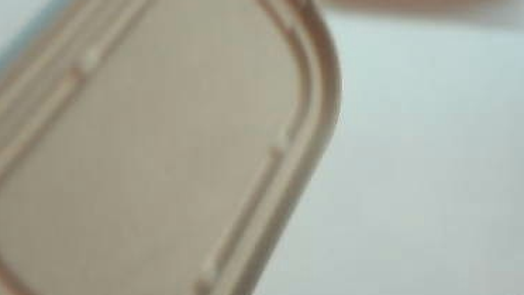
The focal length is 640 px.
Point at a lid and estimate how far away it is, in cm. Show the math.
Location: (95, 215)
Edges: (21, 55), (252, 283)
Size in pixels = √((252 - 21)² + (283 - 55)²) = 325 px
Physical size ≈ 12.2 cm
Distance from the camera = focal length × physical size / size in pixels = 640 × 12.2 / 325 = 24.0 cm
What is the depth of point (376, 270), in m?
0.326
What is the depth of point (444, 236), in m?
0.363
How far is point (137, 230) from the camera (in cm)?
23.7
